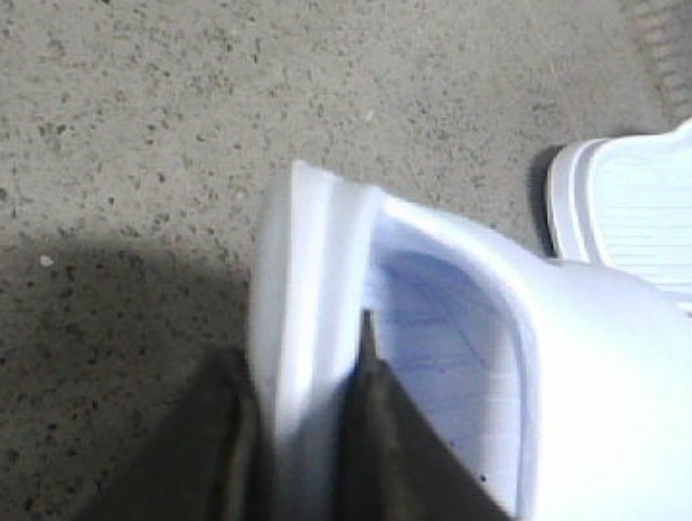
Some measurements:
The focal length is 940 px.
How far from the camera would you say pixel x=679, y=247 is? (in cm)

approximately 45.0 cm

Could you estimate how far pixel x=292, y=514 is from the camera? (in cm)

approximately 11.2 cm

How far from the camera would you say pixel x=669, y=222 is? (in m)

approximately 0.452 m

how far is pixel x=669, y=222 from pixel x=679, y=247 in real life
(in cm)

approximately 1.2 cm

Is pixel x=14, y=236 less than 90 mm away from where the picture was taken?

no

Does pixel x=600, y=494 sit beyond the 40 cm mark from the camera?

no

